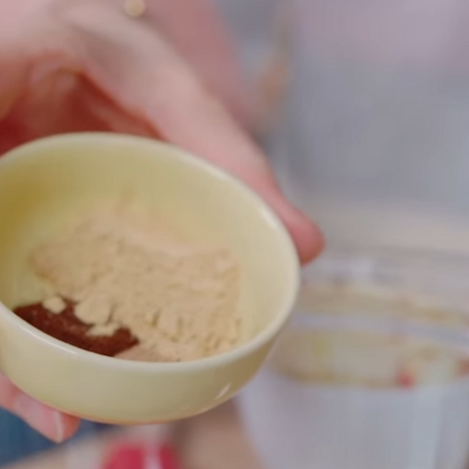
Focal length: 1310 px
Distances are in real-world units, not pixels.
The segment joining pixel (277, 216) and pixel (232, 295) has a length of 23 mm.
Between pixel (232, 295) and pixel (274, 392), the object deeper in the scene is pixel (274, 392).
By my estimate, pixel (277, 216) is 317 mm from the camera.
The camera sees the pale yellow ceramic bowl seen at (149, 189) at a depth of 325 mm.
The distance between the lens and the spice powder mound seen at (136, 292) is 303 mm.
The z-distance from the camera to pixel (155, 289) is 306 mm.
The segment joining the spice powder mound seen at (136, 292) and the pale yellow ceramic bowl seen at (149, 189) has a length of 33 mm.
The estimated distance from pixel (274, 392) to pixel (155, 289) is 118 mm.
